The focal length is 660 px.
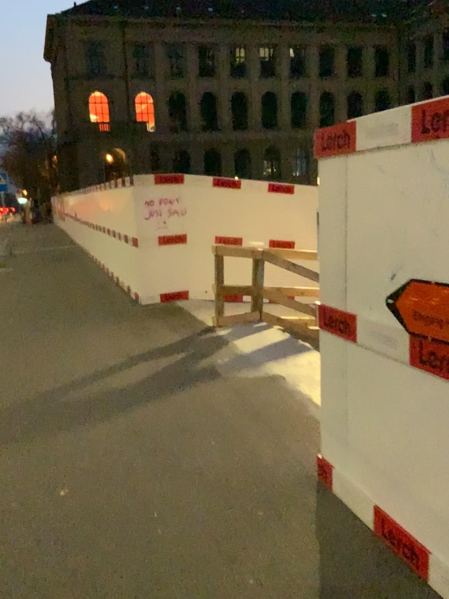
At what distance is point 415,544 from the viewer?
10.1 ft

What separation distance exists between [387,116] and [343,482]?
1.97 meters

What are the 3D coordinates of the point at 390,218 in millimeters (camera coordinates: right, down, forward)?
(767, -374, 3052)

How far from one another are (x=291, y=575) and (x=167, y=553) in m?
0.65

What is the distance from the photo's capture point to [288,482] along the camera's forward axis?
404 cm

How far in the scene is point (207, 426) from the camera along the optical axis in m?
4.96

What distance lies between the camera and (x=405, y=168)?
288cm

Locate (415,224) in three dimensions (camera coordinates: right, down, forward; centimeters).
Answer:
(82, -32, 285)

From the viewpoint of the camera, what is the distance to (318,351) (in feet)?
12.7

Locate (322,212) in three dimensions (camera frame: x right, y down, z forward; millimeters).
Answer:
(533, -475, 3607)

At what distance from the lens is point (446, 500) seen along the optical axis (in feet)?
9.13

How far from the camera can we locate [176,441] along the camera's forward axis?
4.73 metres

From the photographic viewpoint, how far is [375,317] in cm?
328

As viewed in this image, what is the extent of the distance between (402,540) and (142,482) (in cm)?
170

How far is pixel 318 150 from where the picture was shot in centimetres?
351

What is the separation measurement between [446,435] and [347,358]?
951mm
